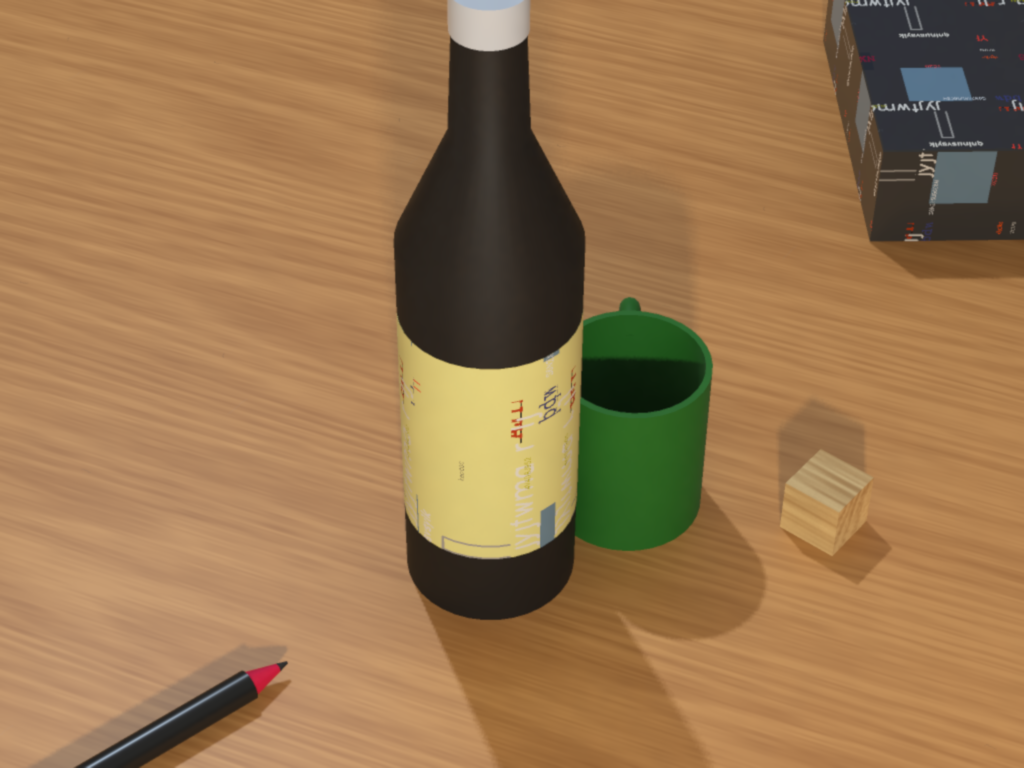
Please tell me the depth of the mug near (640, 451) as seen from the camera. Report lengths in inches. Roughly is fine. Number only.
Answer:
37
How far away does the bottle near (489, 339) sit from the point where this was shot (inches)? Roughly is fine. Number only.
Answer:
33
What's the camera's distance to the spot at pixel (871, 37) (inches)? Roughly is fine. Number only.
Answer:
46
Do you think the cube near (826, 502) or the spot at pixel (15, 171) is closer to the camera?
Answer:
cube near (826, 502)
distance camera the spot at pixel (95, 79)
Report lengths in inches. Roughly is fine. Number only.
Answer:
49
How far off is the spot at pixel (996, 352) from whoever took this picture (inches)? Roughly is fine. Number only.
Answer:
42
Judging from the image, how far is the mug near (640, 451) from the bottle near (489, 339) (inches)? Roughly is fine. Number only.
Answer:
5
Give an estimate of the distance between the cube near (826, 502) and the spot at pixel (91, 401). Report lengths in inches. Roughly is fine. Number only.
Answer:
14
